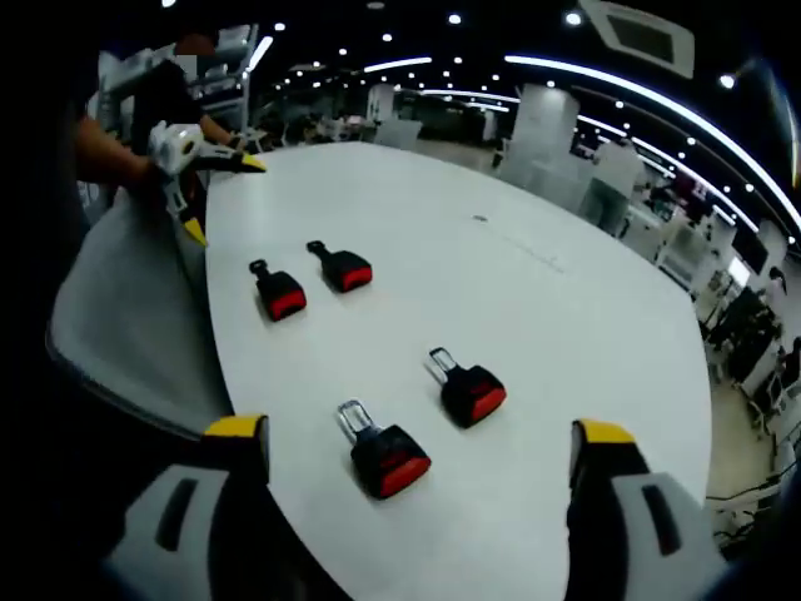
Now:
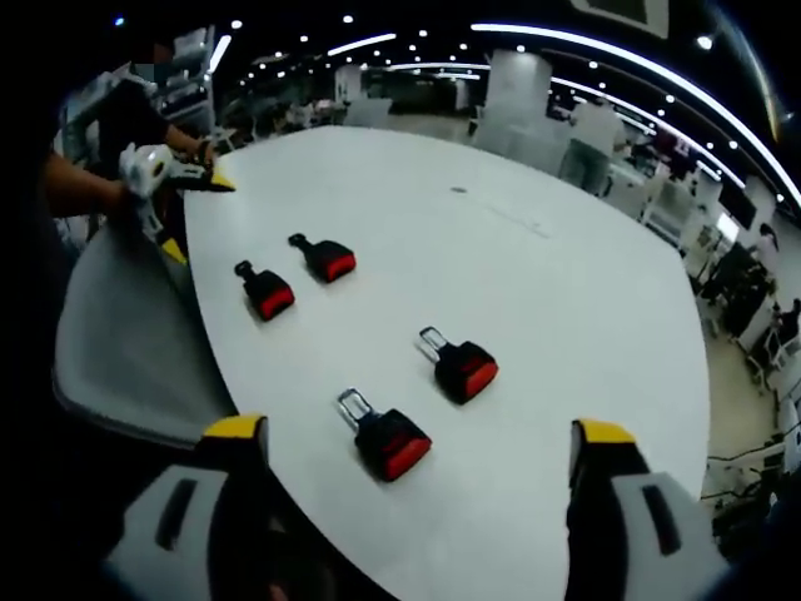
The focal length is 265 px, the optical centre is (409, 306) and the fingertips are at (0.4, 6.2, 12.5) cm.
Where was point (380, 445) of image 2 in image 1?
[377, 460]
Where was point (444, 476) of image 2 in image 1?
[443, 498]
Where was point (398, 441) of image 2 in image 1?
[397, 458]
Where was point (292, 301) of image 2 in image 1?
[303, 305]
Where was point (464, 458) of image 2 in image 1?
[465, 481]
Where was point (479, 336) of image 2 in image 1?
[489, 361]
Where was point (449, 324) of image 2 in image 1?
[459, 347]
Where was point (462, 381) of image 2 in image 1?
[469, 404]
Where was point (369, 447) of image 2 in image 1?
[366, 462]
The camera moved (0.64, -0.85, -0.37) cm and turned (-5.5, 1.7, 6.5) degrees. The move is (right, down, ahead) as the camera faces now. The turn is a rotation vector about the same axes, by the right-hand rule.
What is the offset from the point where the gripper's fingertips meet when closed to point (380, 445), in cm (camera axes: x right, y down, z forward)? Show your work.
Same point in image 1: (377, 460)
Lens distortion: too large to triangulate
Estimated depth ≈ 18.0 cm
Right of the camera ≈ -2.2 cm
Down from the camera ≈ 10.5 cm
From the fingertips = (right, down, depth) - fingertips = (-2.2, 10.5, 18.0) - (0.4, 6.2, 12.5) = (-2.6, 4.3, 5.5) cm
Is that point where the fingertips would close? no
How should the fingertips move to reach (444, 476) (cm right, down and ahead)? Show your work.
Same point in image 1: (443, 498)
Lens distortion: too large to triangulate
Estimated depth ≈ 18.7 cm
Right of the camera ≈ 2.9 cm
Down from the camera ≈ 14.2 cm
From the fingertips = (right, down, depth) - fingertips = (2.9, 14.2, 18.7) - (0.4, 6.2, 12.5) = (2.5, 8.0, 6.2) cm
Is that point where the fingertips would close? no
